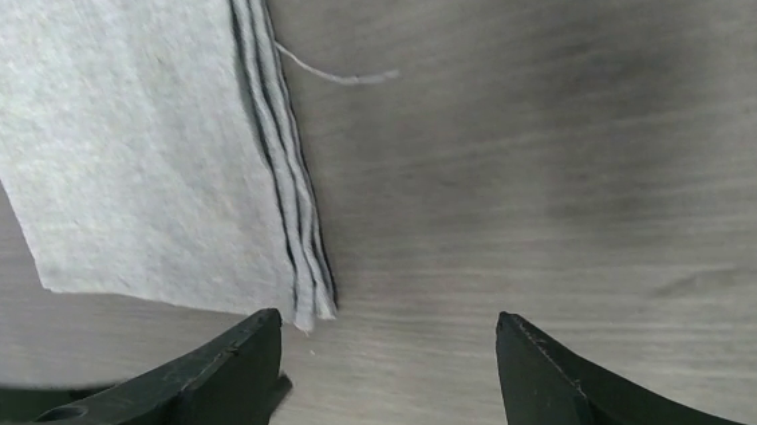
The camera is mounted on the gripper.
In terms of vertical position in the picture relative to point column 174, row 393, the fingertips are further up.
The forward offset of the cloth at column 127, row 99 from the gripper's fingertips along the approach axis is 142 mm.
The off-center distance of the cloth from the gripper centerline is 130 mm left.
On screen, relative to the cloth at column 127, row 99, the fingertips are lower.
